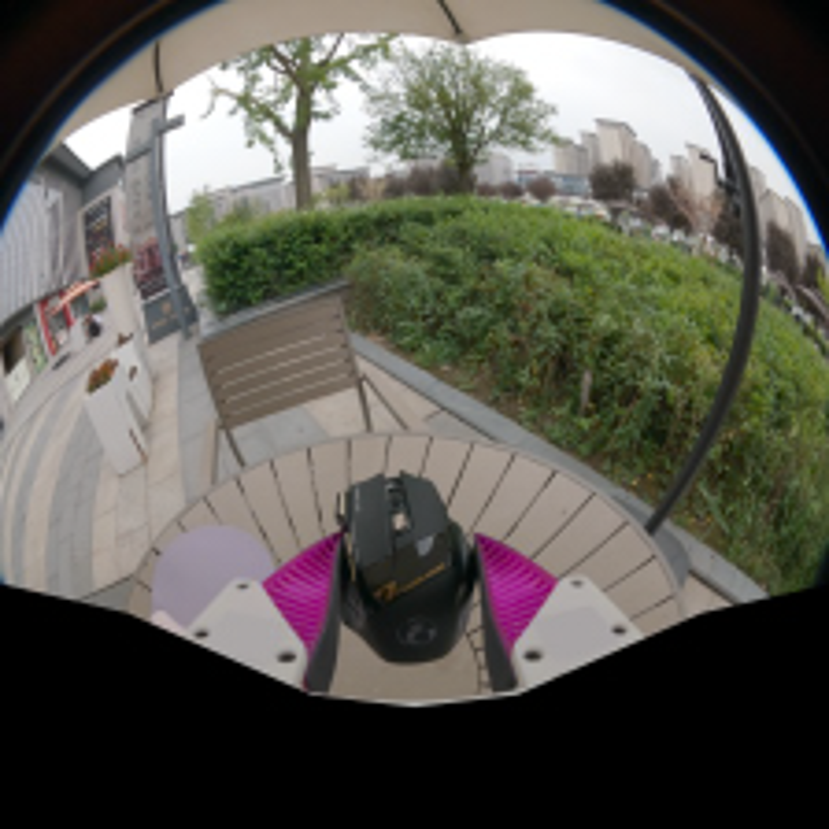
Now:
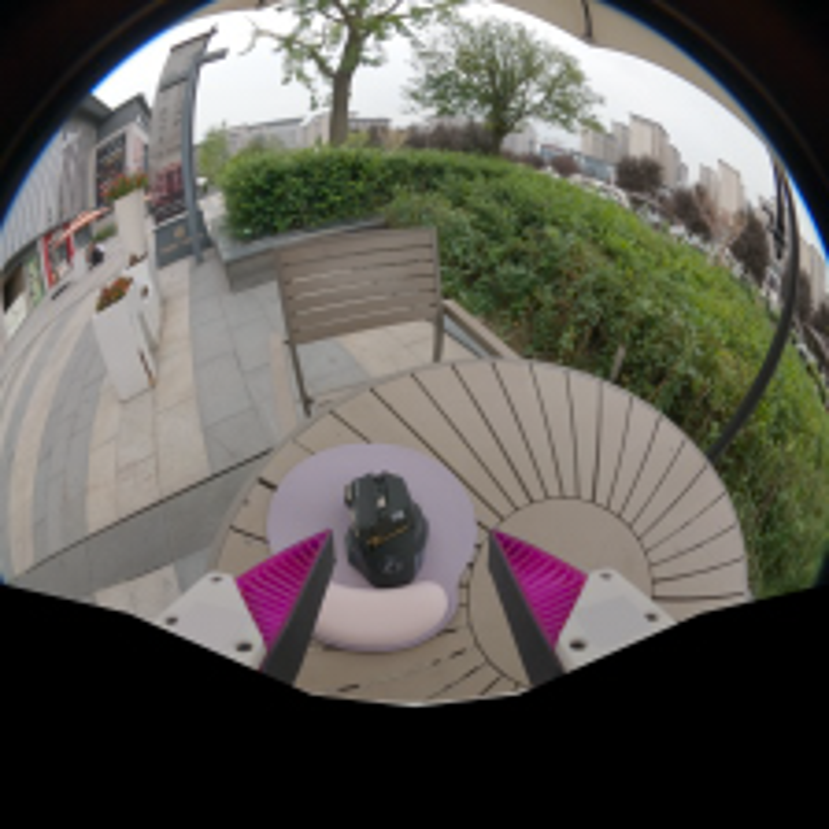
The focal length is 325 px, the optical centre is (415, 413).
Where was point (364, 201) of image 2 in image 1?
[331, 263]
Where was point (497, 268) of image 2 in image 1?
[457, 312]
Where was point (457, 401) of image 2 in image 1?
[302, 484]
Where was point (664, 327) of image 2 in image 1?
[629, 340]
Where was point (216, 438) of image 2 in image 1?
hidden
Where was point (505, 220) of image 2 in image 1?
[460, 260]
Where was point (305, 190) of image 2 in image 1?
[271, 260]
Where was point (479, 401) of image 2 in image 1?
[322, 482]
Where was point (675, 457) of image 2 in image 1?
[569, 518]
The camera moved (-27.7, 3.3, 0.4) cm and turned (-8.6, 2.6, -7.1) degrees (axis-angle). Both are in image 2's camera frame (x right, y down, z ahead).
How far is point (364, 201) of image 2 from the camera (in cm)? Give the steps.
In image 1: (331, 263)
Lens distortion: too large to triangulate
Depth by eye ≈ 283.9 cm
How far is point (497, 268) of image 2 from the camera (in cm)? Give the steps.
In image 1: (457, 312)
Lens distortion: too large to triangulate
Depth by eye ≈ 203.8 cm
